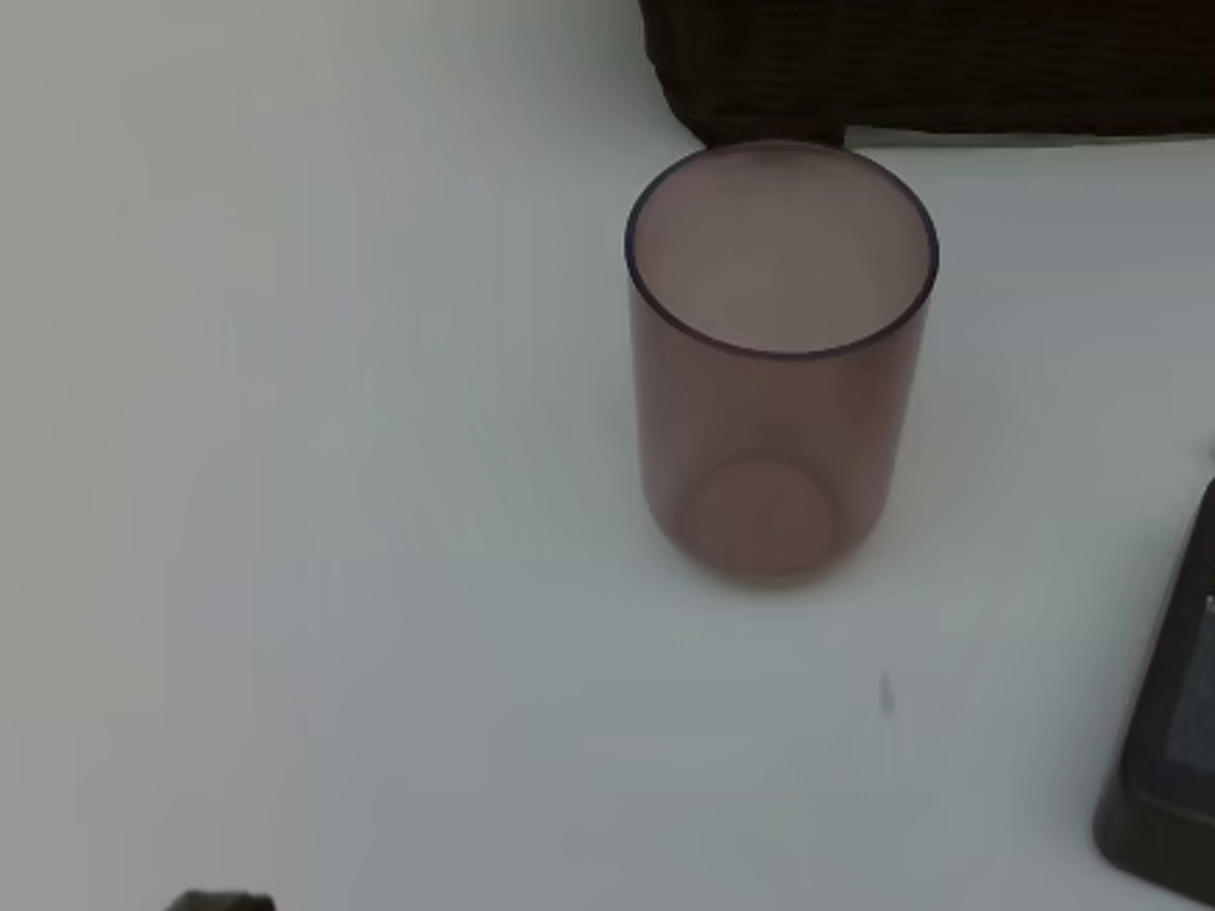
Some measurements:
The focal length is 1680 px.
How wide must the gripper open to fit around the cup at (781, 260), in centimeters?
approx. 6.3 cm
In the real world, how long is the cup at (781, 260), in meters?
approx. 0.107 m
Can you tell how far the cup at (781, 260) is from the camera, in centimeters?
approx. 41.3 cm
